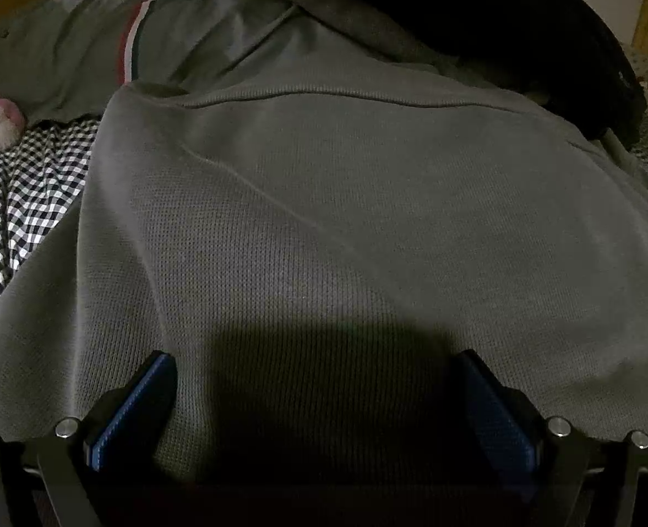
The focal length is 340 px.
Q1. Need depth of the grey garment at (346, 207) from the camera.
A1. roughly 14 cm

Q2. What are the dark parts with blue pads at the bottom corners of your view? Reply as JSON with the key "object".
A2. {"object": "gripper fingers"}

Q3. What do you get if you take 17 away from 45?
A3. 28

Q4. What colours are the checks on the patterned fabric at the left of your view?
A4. Black and white

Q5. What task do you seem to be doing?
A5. Handling or folding clothes

